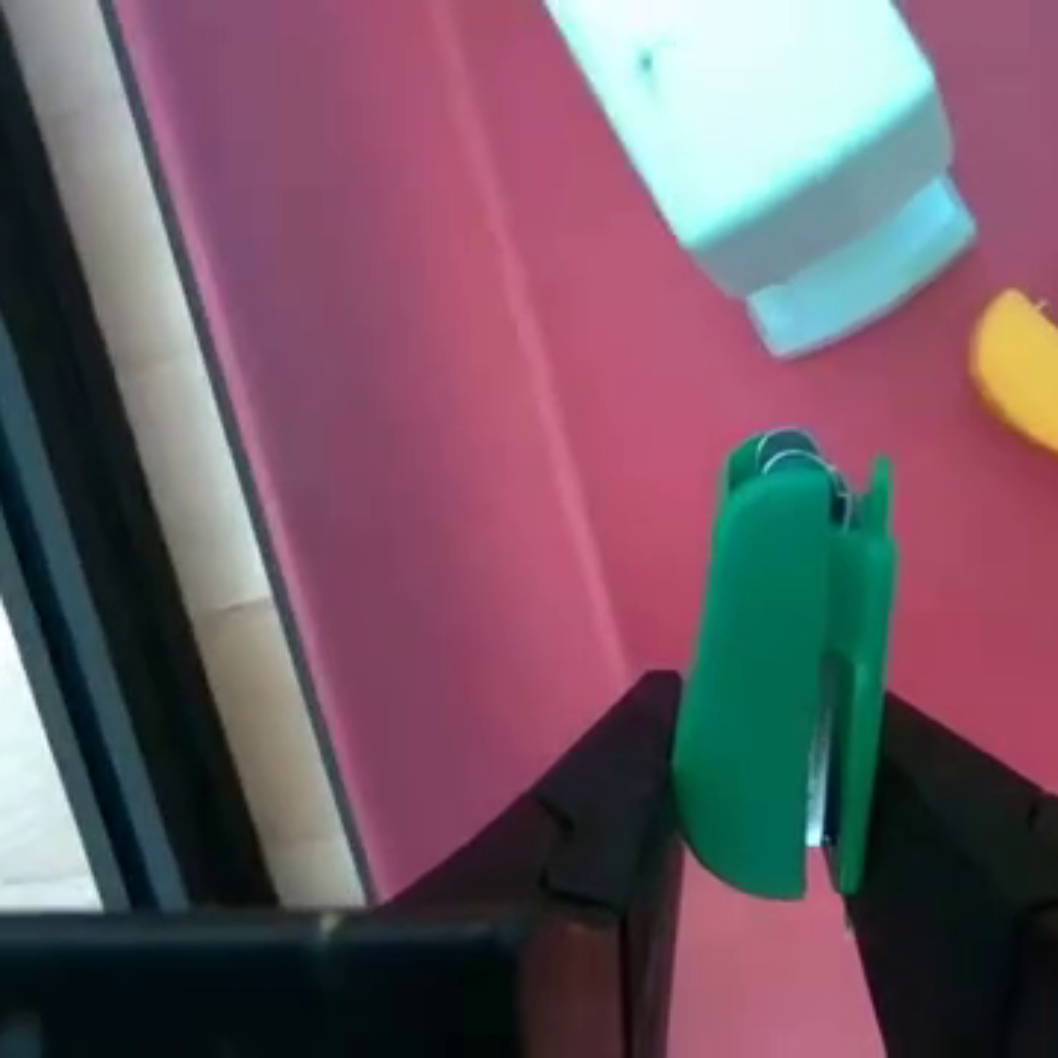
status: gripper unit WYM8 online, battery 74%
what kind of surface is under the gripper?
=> It's a smooth pinkish-red surface with a raised side along the left.
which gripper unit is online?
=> WYM8
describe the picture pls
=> A dark two-jaw gripper holds a green stapler over a pinkish-red surface, with a pale boxy object and a yellow item nearby.
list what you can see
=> green stapler, dark gripper jaws, whitish boxy object, part of a yellow object
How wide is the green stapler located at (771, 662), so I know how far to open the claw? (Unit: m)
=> 0.016 m
